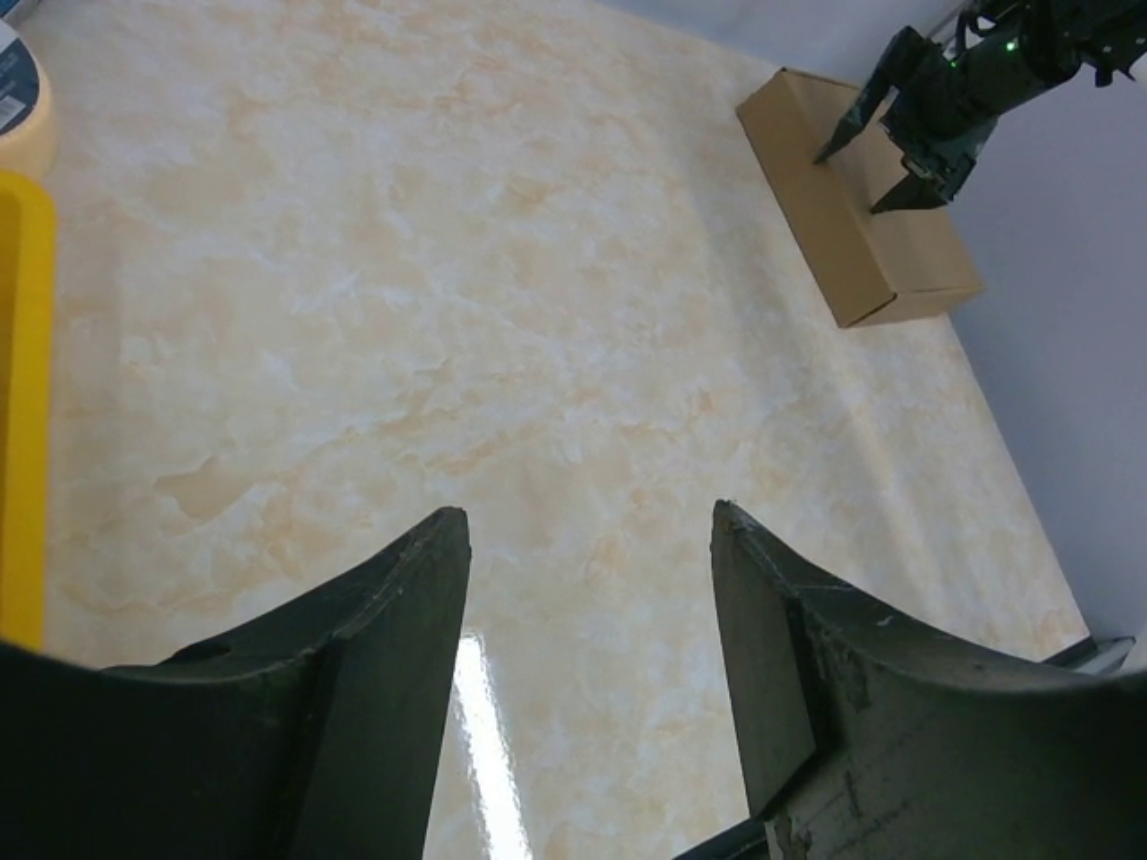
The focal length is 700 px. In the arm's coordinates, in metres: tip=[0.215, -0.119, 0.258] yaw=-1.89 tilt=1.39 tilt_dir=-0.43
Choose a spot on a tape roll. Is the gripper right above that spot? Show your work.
Tape roll: pixel (38, 135)
Where the gripper would land: (334, 674)
Gap right in the picture ≈ -0.187 m
Gap up in the picture ≈ 0.228 m
Picture right, in the arm's axes = (cos(yaw), sin(yaw)) = (cos(-1.89), sin(-1.89)) = (-0.314, -0.949)
Picture up, in the arm's axes = (-sin(yaw), cos(yaw)) = (0.949, -0.314)
Move = gap right · picture right + gap up · picture up = -0.187 · (-0.314, -0.949) + 0.228 · (0.949, -0.314) = (0.275, 0.106) m
New position = tip + move = (0.215, -0.119) + (0.275, 0.106) = (0.490, -0.013) m
Length of the move = √(0.275² + 0.106²) = 0.295 m
Lined up (within 0.02 m)? 0.295 ≥ 0.02, so no
